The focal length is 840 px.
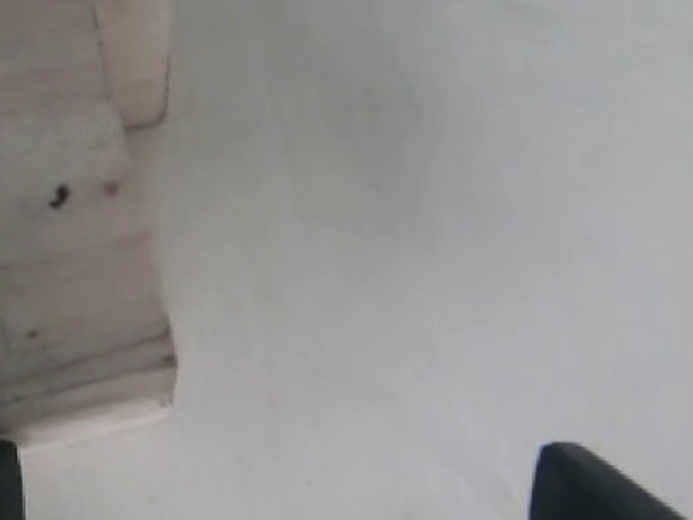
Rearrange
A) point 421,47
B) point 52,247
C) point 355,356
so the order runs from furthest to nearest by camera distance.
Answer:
point 421,47 > point 355,356 > point 52,247

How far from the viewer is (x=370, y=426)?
0.541 ft

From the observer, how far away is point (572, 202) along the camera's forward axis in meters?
0.187

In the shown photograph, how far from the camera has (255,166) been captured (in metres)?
0.175

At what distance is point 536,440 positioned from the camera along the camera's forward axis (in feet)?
0.560

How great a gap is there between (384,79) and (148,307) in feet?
0.334

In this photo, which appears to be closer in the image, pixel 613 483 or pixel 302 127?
pixel 613 483

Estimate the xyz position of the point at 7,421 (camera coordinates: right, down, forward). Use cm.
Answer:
(-4.2, 2.0, 10.1)

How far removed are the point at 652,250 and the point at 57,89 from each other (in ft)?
0.432

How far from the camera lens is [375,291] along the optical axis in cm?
17.3

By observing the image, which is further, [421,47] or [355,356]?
[421,47]

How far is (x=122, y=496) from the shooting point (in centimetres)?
15.2

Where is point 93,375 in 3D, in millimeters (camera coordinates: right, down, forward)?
(-30, 14, 98)

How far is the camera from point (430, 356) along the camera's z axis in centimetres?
17.1

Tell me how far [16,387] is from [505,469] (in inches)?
4.06

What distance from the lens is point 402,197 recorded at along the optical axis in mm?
180

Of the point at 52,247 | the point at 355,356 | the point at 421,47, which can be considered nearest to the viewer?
the point at 52,247

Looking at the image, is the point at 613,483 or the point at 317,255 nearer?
the point at 613,483

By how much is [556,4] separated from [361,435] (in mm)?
110

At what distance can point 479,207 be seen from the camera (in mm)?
183

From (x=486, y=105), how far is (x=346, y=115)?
3.2cm

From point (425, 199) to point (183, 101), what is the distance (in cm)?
5.5

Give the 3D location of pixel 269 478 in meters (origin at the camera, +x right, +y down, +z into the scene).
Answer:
(-0.015, 0.041, 0.158)
